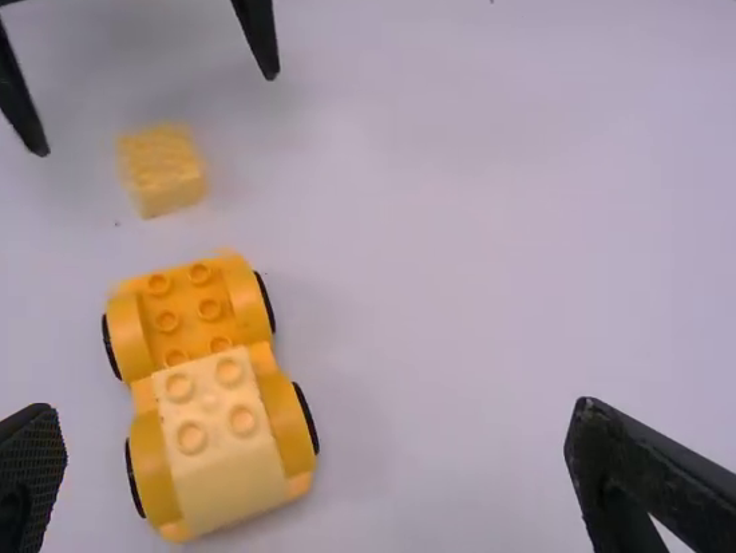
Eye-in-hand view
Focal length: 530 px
<question>What's the camera's distance to the lighter yellow block at (x=220, y=442), in cm? A rough figure will do. Say it as you would aloud.</question>
<answer>sixteen centimetres</answer>
<question>How far ahead of the fingertips, in the direction they point, is the yellow lego block at (x=163, y=174), in cm? A rough figure will do. Say it as you would aloud.</question>
<answer>fifteen centimetres</answer>
<question>how to center the jaws on the lighter yellow block at (x=220, y=442)? left or right, up or down, how much
Use cm. A rough figure will do. Say it as you would aloud.</question>
<answer>three centimetres left / five centimetres down</answer>
<question>how much to nudge the hand left or right for the yellow lego block at (x=163, y=174)
Use cm. A rough figure will do. Say it as you would aloud.</question>
<answer>seven centimetres left</answer>
